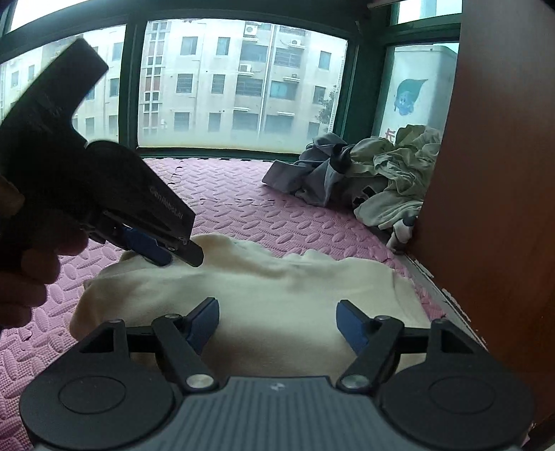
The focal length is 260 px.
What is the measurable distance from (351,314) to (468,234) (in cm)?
21.6

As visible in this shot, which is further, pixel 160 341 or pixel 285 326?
pixel 285 326

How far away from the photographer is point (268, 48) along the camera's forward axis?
1.950ft

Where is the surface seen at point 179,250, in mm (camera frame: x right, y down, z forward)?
(-73, 18, 186)

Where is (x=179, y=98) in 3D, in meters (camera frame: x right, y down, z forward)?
(-0.261, -0.345, 0.618)

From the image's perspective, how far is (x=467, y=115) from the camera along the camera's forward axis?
0.736ft

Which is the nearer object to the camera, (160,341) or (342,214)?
(160,341)

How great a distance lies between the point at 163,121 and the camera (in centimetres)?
64.0

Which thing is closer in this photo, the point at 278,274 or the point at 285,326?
the point at 285,326

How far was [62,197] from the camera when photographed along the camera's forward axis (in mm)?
101

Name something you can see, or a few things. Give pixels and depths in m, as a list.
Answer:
- brown panel [498, 207]: 0.195 m

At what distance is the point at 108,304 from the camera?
0.135 meters

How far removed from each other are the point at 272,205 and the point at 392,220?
188 millimetres

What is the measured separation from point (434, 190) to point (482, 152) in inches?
3.50

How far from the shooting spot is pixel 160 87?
1.936ft

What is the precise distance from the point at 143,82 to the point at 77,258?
55.5 cm

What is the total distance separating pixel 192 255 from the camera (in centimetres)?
20.5

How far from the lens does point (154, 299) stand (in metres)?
0.149
